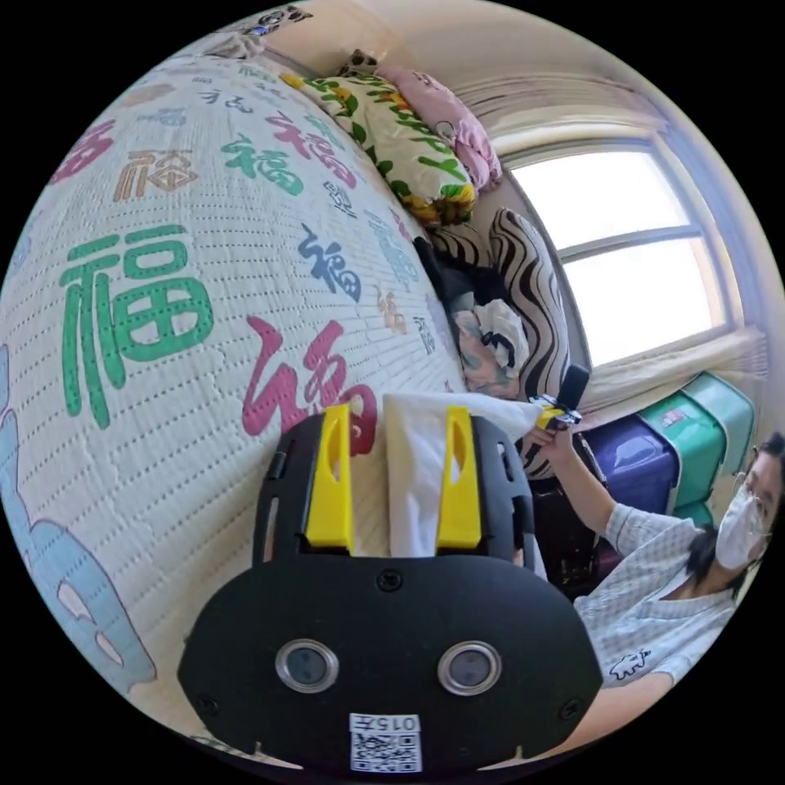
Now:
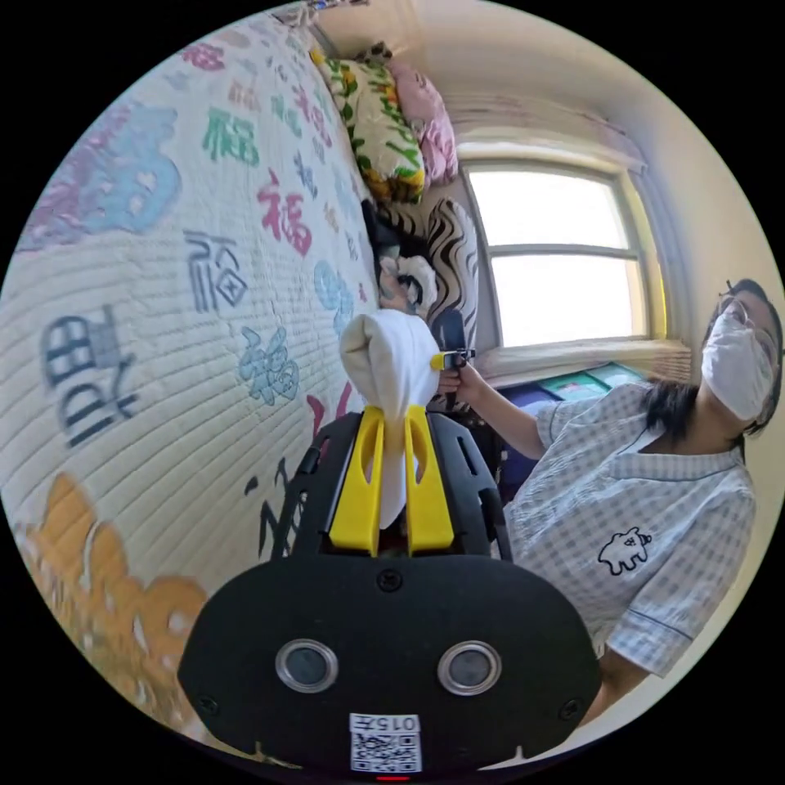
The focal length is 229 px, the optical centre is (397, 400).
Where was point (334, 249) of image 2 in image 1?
[408, 371]
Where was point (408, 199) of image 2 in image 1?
[460, 219]
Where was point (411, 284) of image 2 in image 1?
[499, 345]
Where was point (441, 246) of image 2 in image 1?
[518, 275]
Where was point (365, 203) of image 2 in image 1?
[418, 242]
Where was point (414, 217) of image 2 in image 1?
[474, 239]
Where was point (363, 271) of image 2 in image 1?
[443, 355]
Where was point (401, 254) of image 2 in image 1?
[477, 302]
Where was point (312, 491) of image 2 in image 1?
on the gripper
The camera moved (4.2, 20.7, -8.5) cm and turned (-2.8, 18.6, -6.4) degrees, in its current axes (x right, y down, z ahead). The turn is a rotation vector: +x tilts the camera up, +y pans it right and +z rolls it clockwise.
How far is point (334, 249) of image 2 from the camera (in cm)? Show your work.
Same point in image 1: (408, 371)
Lens distortion: too large to triangulate
Depth: about 33.0 cm
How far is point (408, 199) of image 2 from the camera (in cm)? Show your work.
Same point in image 1: (460, 219)
Lens distortion: too large to triangulate
Depth: about 83.9 cm
